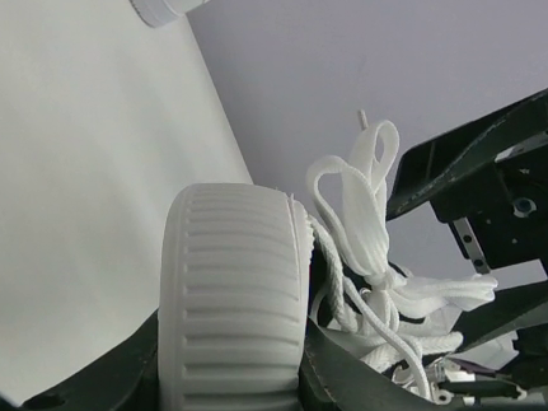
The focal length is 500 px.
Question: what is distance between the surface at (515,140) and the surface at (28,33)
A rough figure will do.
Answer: 15 inches

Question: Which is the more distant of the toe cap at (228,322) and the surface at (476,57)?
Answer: the surface at (476,57)

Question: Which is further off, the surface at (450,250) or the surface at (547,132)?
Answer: the surface at (450,250)

